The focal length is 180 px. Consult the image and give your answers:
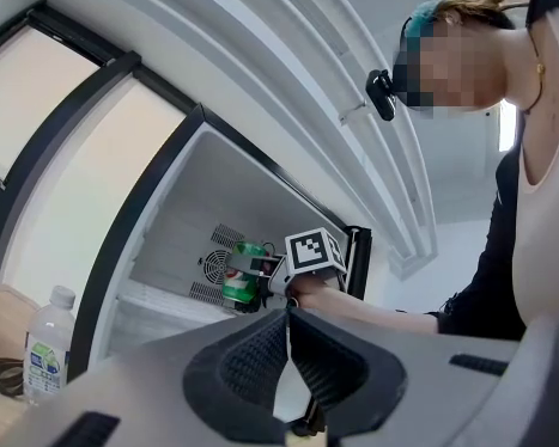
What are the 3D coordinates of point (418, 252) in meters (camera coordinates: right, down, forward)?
(2.018, 0.449, 2.238)

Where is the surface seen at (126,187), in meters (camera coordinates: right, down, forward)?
(-0.660, -0.150, 0.633)

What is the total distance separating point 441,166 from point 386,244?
1.75 metres

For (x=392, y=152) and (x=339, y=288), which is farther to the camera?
(x=392, y=152)

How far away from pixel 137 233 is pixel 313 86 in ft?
3.41

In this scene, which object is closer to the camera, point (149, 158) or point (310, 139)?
point (149, 158)

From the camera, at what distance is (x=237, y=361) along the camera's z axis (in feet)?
0.21

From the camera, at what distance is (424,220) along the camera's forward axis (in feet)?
5.06

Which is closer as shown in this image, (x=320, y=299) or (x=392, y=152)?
(x=320, y=299)

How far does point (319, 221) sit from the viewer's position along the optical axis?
36.7cm

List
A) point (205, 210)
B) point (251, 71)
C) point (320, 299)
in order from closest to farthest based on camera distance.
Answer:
1. point (320, 299)
2. point (205, 210)
3. point (251, 71)

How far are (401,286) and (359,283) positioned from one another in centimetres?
263.9

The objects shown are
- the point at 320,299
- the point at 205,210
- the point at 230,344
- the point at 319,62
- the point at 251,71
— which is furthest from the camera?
the point at 251,71

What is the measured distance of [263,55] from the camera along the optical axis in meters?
0.70

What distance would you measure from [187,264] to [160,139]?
0.74 meters

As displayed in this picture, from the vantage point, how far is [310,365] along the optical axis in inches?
3.32

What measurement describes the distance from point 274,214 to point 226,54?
34.54 inches

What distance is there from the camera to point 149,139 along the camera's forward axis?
705 mm

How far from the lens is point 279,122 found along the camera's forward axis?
33.39 inches

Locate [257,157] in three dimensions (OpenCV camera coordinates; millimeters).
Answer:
(-32, -99, 258)

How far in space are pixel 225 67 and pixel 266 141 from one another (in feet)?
1.46

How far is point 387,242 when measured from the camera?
183.3 cm

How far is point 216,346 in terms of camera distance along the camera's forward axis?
64mm
